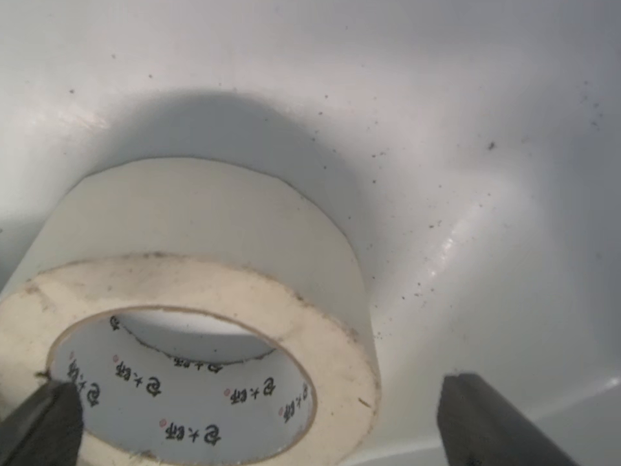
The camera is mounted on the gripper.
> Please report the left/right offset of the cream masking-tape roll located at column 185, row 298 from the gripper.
My estimate is 1.6 centimeters to the left.
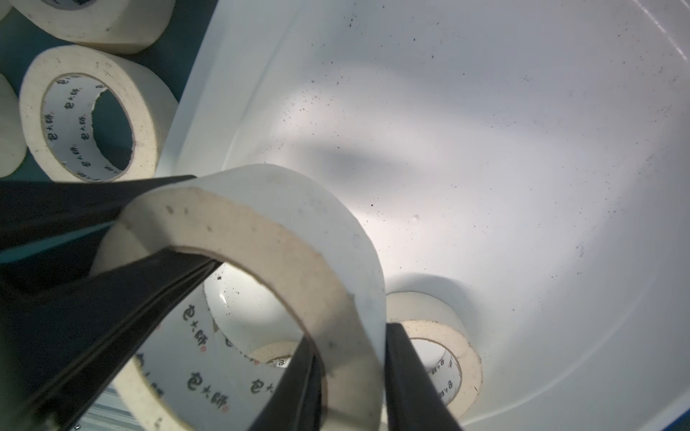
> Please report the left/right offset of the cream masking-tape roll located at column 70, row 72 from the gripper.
My estimate is 21.1 centimeters to the left.
